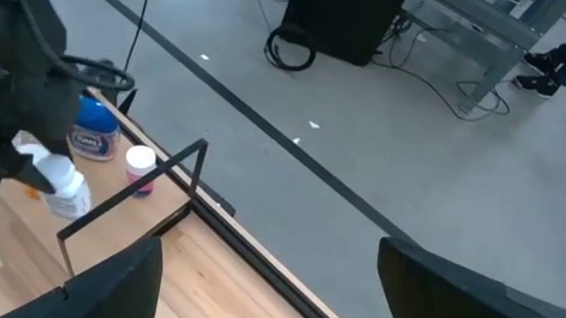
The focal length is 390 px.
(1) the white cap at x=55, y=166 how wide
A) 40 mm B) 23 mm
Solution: A
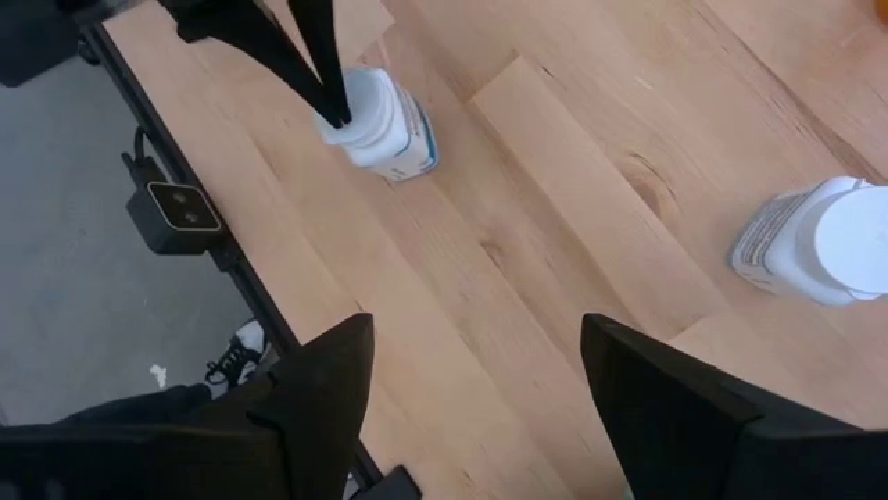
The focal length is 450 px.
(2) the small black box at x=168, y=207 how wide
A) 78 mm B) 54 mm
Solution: B
